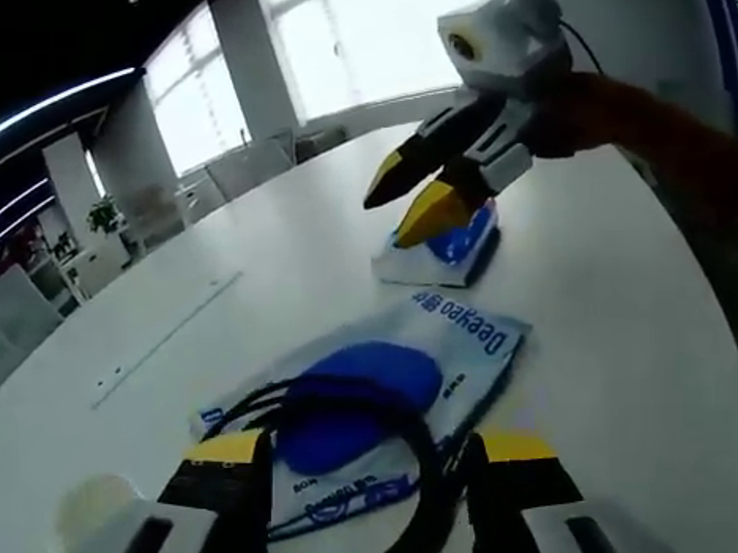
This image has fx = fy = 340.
Estimate depth: the point at 450,446. Reply in plain English. Answer: 0.159 m.
Need to know if the point at 576,383 is further from the camera than the point at 612,169. Answer: No.
How far away from the viewer does the point at 437,103 sit? Reply in plain English. Answer: It's 2.066 m away.
Can you tell how far the point at 174,465 is from the camera? Reply in plain English. Answer: Roughly 0.197 m from the viewpoint.
Camera distance of the point at 592,489? Reply in plain English. Answer: The point at 592,489 sits about 0.114 m away.
Say how far the point at 450,446 is from the point at 612,169. Reply in plain English. Answer: About 0.545 m apart.
Could you estimate how far the point at 163,235 is from the camera? Reply in plain English. Answer: 2.230 m.
I'm wondering how far the point at 174,465 is from the point at 592,489. Reply in plain English. Answer: Looks like 0.278 m.
